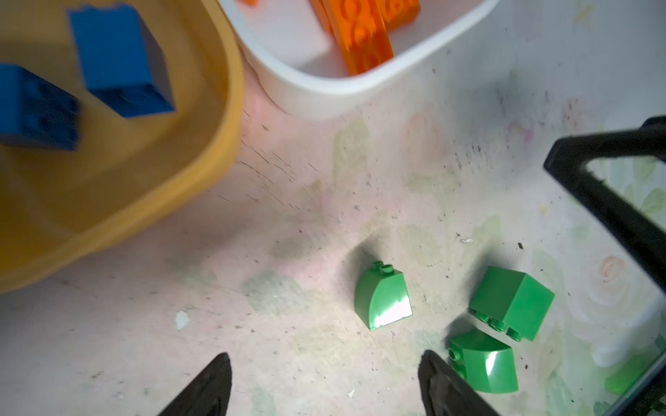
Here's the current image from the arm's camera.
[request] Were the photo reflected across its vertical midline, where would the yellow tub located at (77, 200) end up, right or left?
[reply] right
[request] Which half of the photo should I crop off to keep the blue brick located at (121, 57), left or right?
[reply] right
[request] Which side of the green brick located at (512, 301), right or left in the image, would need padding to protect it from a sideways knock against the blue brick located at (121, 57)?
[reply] left
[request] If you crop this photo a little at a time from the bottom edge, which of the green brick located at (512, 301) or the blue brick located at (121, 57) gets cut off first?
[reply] the green brick
